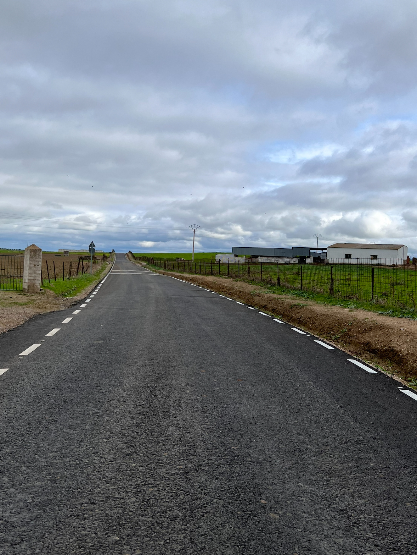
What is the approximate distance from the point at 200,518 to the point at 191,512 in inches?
3.7

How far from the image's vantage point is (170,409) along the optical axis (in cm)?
556

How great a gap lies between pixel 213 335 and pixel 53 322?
15.4ft

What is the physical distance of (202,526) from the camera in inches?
124

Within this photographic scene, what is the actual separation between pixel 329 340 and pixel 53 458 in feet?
28.4

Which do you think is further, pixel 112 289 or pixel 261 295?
pixel 112 289

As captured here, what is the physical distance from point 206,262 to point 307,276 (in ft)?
92.4

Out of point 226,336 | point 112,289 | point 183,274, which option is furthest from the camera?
point 183,274

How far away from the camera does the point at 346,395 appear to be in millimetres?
6574

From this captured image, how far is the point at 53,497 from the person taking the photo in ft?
11.3

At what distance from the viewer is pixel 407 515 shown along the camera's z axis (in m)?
3.45

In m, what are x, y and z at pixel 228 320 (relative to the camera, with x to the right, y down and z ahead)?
(0.59, 1.27, 14.36)

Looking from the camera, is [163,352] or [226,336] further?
[226,336]

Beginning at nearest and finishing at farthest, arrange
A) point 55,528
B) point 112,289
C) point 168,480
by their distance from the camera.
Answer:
point 55,528 → point 168,480 → point 112,289

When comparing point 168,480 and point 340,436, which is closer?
point 168,480

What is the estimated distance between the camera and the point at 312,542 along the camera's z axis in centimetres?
305

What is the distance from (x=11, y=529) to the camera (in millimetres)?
3044

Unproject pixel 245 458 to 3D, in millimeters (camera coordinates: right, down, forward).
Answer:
(325, 1580, 4266)

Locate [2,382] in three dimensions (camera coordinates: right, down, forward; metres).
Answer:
(-2.79, 1.43, 6.52)

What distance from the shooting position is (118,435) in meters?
4.69

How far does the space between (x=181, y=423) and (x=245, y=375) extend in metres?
2.42

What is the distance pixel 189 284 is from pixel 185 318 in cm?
2133

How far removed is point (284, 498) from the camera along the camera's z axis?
3.57 m
